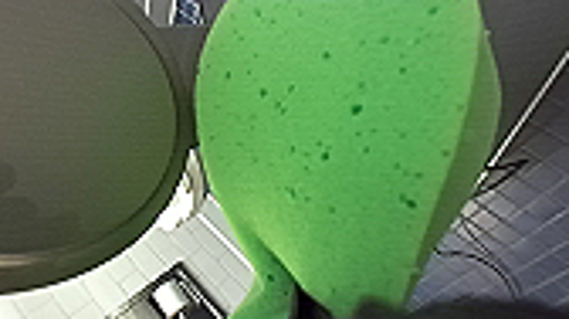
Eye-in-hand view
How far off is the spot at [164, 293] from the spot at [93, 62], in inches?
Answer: About 44 in
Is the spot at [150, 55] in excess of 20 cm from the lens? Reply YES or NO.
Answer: NO
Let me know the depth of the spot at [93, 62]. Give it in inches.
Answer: About 5 in
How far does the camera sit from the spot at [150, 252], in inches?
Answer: About 44 in
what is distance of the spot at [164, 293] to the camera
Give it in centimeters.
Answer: About 106 cm
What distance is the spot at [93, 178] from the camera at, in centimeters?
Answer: About 12 cm
